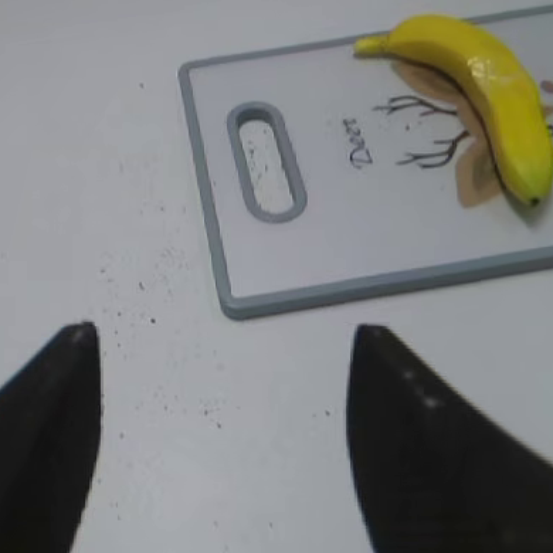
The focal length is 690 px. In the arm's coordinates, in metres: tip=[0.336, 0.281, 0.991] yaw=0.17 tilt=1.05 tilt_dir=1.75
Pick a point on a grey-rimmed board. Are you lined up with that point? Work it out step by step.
Grey-rimmed board: pixel (420, 285)
Where the gripper would land if lowered straight down: below the picture
Gap right in the picture ≈ 0.112 m
Gap up in the picture ≈ 0.166 m
Picture right, in the arm's axes = (cos(yaw), sin(yaw)) = (cos(0.17), sin(0.17)) = (0.986, 0.169)
Picture up, in the arm's axes = (-sin(yaw), cos(yaw)) = (-0.169, 0.986)
Move = gap right * picture right + gap up * picture up = 0.112 * (0.986, 0.169) + 0.166 * (-0.169, 0.986) = (0.082, 0.183) m
Goal = tip + move = (0.336, 0.281) + (0.082, 0.183) = (0.418, 0.464) m
Distance to move = sqrt(0.082^2 + 0.183^2) = 0.201 m
Lined up (within 0.02 m)? 0.201 >= 0.02, so no
